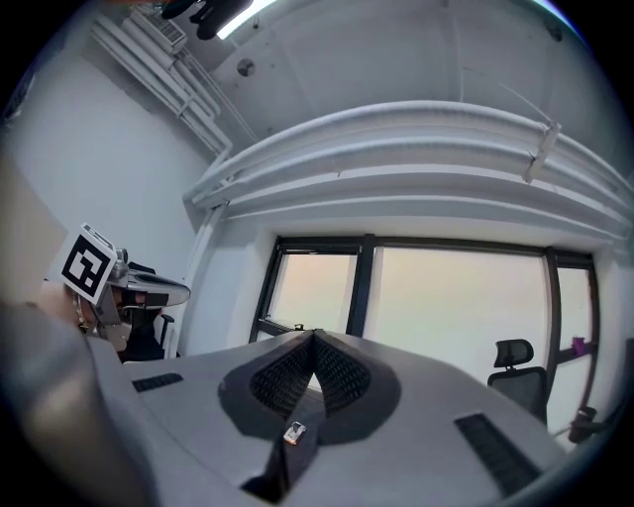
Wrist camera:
The distance from the camera to the point at <308, 253> is 132.9 cm.
The distance from the camera to the point at <424, 201> is 76.1 cm.
The distance from the camera to the point at <338, 242> is 122.8 cm.
The distance from the camera to the point at <202, 189> is 121.6 cm.
The distance from the camera to the point at <353, 144> is 70.7 cm.
The distance from the camera to the point at <363, 243> is 112.1 cm.
The Euclidean distance from the point at <342, 281> to the point at <424, 201> measures 80.8 cm.
The distance from the point at <308, 253> to the point at <353, 144> is 91.0 cm.
